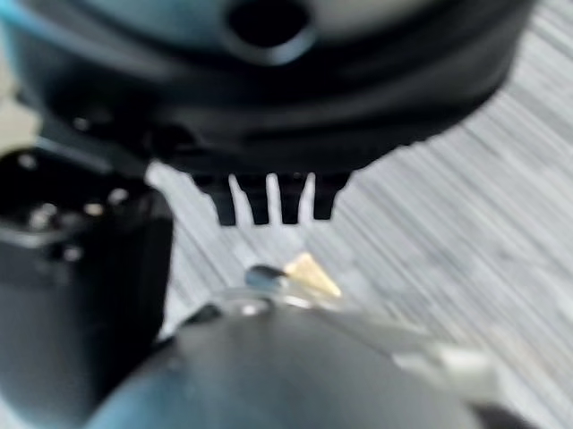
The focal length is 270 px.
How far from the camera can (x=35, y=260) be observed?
2.06 inches

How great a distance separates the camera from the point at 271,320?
126 millimetres

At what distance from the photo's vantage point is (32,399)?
79 millimetres

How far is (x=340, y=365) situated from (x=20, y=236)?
4.07 inches

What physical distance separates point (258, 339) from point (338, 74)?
0.326 ft

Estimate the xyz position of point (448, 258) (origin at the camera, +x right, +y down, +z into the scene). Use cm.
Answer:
(32.7, 7.1, 54.6)

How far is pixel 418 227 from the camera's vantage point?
56.5 centimetres

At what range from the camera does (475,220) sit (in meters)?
0.546

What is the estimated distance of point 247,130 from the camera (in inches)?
2.20

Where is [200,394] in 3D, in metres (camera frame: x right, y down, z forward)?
(-0.026, 0.052, 0.083)

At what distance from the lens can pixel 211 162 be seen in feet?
0.219

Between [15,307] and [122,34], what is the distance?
58 millimetres

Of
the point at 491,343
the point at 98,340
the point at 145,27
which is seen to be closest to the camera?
the point at 145,27

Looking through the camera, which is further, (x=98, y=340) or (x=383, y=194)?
(x=383, y=194)

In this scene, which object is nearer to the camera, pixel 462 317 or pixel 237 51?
pixel 237 51

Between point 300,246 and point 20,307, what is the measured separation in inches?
22.13

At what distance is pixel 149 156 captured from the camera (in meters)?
0.064

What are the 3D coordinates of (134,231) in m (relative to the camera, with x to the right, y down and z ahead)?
(-0.037, 0.002, 0.066)

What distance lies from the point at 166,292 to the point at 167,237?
1.9cm

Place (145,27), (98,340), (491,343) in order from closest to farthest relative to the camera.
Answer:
1. (145,27)
2. (98,340)
3. (491,343)

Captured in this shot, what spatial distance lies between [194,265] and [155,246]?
63.0 cm

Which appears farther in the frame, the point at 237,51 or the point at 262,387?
the point at 262,387

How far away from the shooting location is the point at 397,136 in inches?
2.38
